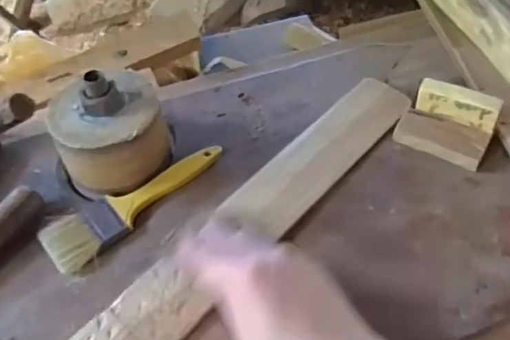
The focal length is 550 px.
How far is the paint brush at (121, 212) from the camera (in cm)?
50.7
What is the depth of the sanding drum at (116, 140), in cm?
51.1
